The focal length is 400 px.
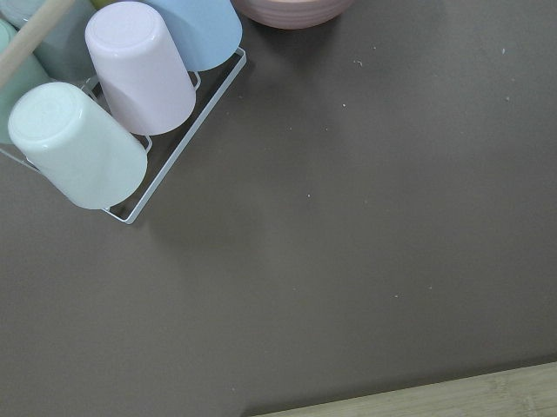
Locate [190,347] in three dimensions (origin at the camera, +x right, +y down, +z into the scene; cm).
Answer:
(-8.6, 13.3, 39.4)

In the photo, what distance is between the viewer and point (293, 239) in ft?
1.366

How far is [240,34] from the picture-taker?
0.369 metres

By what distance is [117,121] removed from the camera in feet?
1.121

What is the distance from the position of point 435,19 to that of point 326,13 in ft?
0.503

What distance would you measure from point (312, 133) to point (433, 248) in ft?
0.575

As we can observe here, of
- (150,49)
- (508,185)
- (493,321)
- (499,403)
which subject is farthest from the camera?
(508,185)

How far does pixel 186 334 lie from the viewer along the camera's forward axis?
1.300 feet

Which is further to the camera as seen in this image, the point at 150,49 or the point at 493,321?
the point at 493,321

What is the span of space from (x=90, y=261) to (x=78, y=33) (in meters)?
0.215

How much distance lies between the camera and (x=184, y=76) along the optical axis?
33.7 cm

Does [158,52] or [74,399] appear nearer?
[158,52]

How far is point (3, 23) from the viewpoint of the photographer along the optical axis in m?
0.299

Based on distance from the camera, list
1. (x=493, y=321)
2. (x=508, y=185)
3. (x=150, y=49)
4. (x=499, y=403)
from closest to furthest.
(x=150, y=49), (x=499, y=403), (x=493, y=321), (x=508, y=185)

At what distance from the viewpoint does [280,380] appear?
0.387 metres

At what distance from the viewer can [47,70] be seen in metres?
0.351

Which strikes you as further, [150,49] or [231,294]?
[231,294]

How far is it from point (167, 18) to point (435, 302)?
35.3 centimetres

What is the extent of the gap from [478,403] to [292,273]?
206mm

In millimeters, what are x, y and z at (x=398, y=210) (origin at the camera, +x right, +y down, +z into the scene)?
(124, 0, 422)

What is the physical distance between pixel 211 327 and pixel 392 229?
0.681 ft

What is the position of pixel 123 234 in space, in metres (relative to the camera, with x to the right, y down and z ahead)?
(-0.161, 0.024, 0.418)

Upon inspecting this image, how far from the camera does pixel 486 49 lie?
1.516 ft
